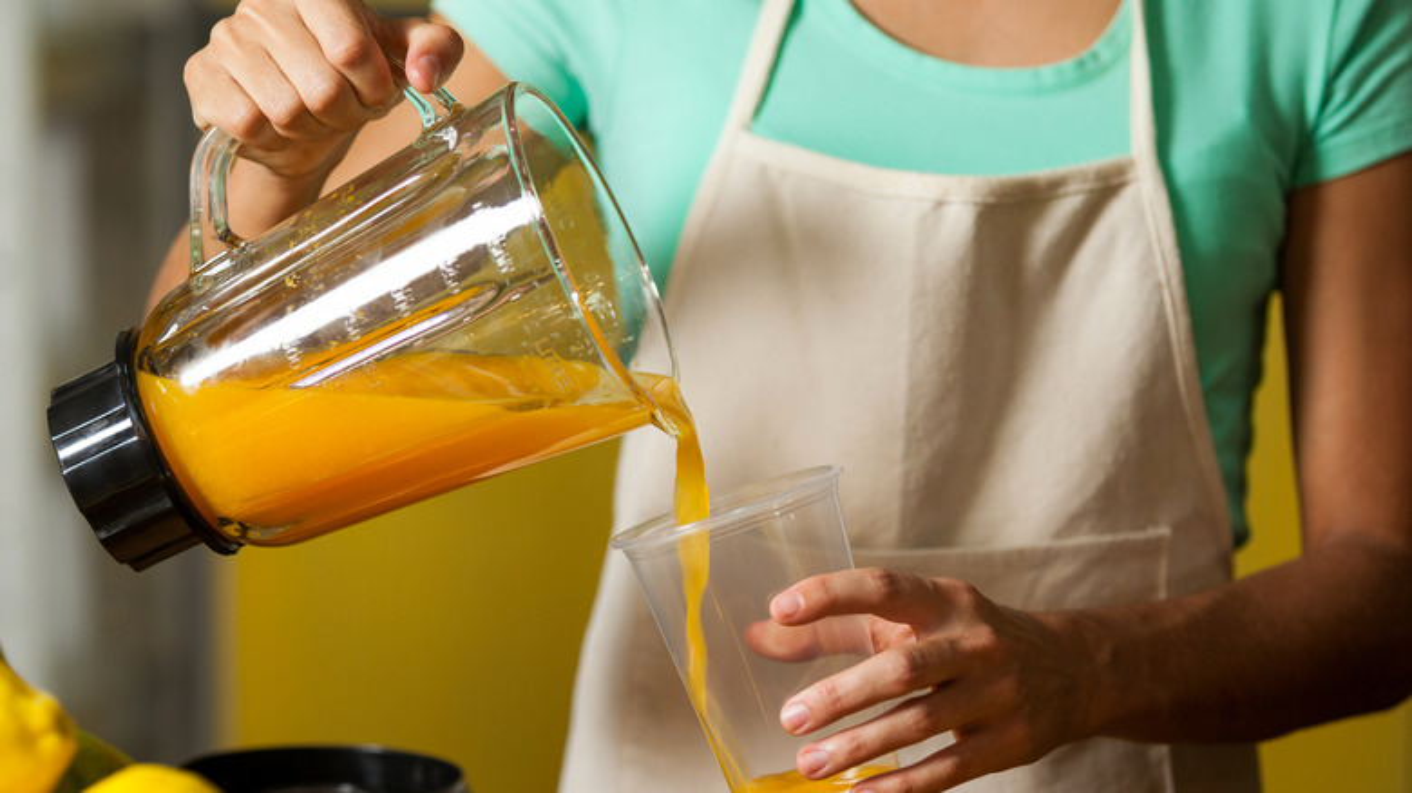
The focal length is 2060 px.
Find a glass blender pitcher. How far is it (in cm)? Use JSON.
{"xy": [370, 344], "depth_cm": 77.3}
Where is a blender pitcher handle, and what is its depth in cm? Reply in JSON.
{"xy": [219, 174], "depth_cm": 82.0}
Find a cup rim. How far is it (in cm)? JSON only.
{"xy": [734, 509], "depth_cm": 79.5}
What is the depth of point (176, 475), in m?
0.781
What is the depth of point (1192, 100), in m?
1.039
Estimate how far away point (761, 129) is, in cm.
104.1
